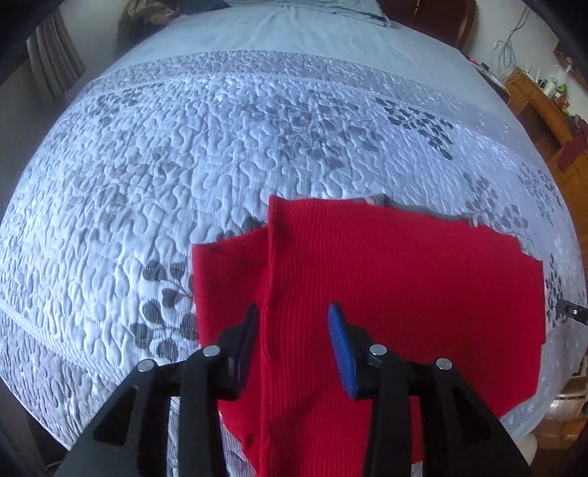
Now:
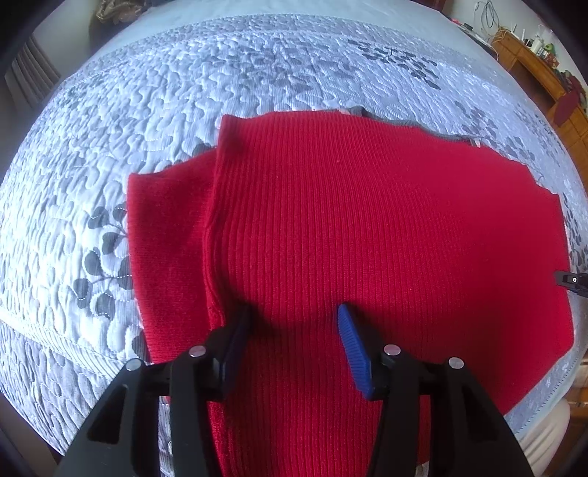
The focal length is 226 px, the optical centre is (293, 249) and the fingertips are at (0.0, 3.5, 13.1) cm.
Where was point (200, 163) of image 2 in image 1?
[253, 243]
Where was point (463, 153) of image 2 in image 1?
[462, 234]
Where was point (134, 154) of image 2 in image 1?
[184, 211]
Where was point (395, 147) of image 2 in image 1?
[408, 234]
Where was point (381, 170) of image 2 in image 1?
[396, 258]
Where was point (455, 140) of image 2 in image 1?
[456, 221]
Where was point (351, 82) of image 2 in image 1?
[376, 156]
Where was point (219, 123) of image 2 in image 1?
[265, 199]
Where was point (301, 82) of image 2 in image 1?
[334, 155]
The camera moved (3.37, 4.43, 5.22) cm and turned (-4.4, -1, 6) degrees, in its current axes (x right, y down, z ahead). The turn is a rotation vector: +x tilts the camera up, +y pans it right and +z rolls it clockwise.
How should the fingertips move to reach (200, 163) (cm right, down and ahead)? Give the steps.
Match in image 1: (253, 243)
Lens distortion: too large to triangulate
Depth ≈ 13.8 cm
Right of the camera ≈ -6.4 cm
Down from the camera ≈ -6.0 cm
Offset = (right, down, depth) - fingertips = (-6.4, -6.0, 13.8) - (0.0, 3.5, 13.1) = (-6.4, -9.5, 0.7) cm
If I closed now, would that point be between the fingertips? no
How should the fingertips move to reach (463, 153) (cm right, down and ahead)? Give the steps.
Match in image 1: (462, 234)
Lens distortion: too large to triangulate
Depth ≈ 17.1 cm
Right of the camera ≈ 18.0 cm
Down from the camera ≈ -10.1 cm
Offset = (right, down, depth) - fingertips = (18.0, -10.1, 17.1) - (0.0, 3.5, 13.1) = (18.0, -13.6, 4.0) cm
If I closed now, would that point be between the fingertips? no
